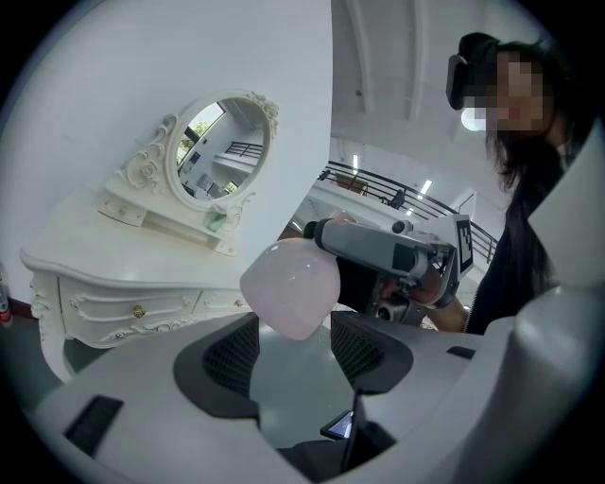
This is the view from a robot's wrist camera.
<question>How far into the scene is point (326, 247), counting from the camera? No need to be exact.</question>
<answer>That's 10cm.</answer>
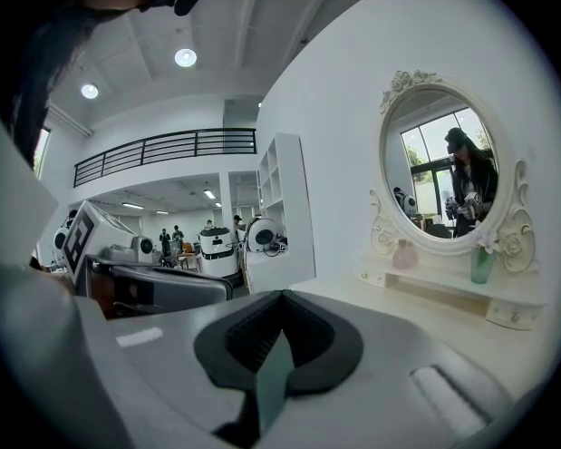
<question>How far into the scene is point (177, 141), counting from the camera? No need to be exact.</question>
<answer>That's 271cm.</answer>
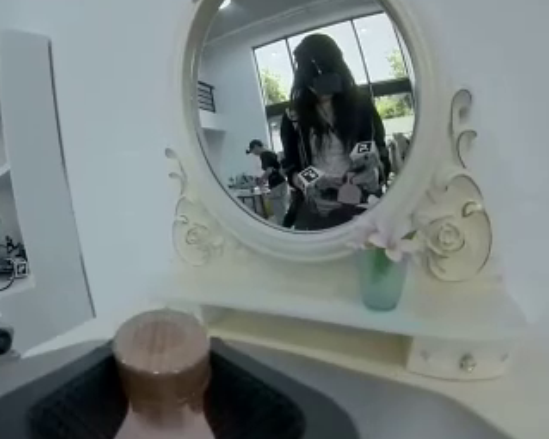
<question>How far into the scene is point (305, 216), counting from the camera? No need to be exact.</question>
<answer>That's 55cm.</answer>
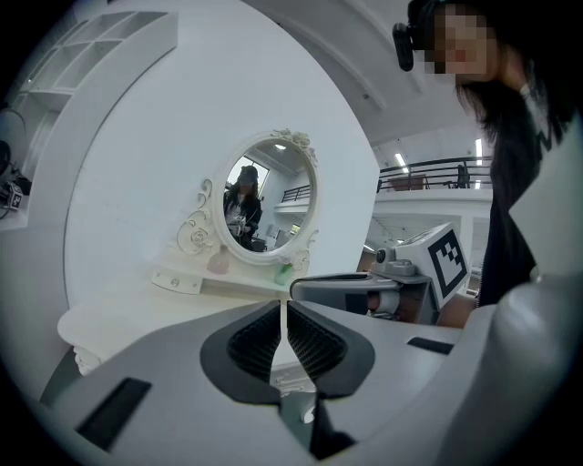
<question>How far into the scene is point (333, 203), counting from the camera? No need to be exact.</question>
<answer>That's 81cm.</answer>
